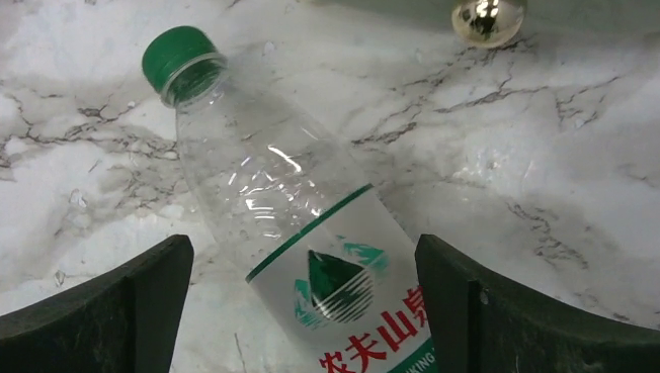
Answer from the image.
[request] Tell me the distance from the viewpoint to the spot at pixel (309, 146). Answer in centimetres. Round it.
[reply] 21 centimetres
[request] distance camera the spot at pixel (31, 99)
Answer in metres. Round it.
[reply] 0.24 metres
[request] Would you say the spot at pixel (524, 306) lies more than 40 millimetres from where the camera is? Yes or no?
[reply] yes
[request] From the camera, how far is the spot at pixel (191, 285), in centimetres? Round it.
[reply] 22 centimetres
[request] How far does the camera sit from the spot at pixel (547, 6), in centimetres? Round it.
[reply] 15 centimetres
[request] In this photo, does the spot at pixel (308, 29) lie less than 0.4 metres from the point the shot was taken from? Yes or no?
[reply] yes
